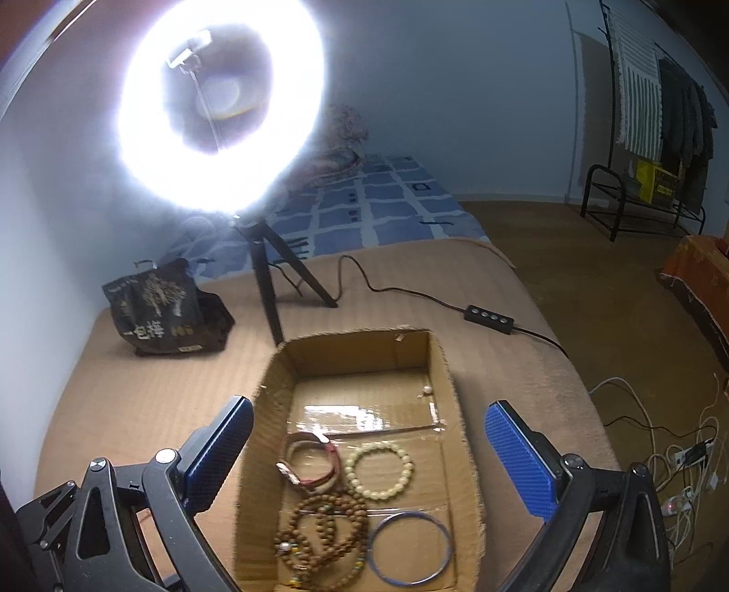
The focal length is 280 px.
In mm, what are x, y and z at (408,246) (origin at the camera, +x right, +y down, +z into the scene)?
(82, -139, 542)

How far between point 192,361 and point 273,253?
1.108ft

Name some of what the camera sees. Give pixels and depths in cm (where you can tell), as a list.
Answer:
- brown leather watch (312, 462): 24.8 cm
- shallow brown cardboard box (444, 412): 24.5 cm
- bright ring light (221, 105)
- thin bluish metal bangle (410, 547)

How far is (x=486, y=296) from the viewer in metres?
0.406

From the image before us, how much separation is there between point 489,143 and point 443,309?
149.4 centimetres

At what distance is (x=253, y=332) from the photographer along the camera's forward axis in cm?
41.2

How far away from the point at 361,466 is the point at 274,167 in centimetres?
31.1

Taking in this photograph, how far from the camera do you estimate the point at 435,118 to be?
1225 mm

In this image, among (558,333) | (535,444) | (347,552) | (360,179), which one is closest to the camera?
(535,444)

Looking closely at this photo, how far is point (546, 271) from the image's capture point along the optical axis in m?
0.989

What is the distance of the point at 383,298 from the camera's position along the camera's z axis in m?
0.432

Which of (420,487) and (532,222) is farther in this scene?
(532,222)

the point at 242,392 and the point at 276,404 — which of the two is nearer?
the point at 276,404

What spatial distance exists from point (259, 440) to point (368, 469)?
0.105 m

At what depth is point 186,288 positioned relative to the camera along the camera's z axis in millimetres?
334

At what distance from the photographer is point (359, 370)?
0.319m

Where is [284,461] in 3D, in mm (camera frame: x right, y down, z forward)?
(-82, 144, 244)

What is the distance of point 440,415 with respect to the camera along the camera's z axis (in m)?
0.259
